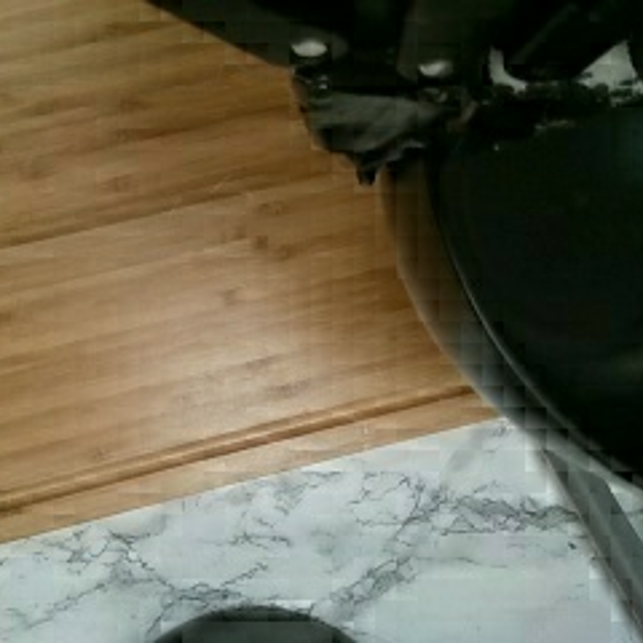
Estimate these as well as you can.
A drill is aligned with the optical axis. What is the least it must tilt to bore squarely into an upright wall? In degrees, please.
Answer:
About 82 deg
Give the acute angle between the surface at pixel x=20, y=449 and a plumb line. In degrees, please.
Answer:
About 90 deg
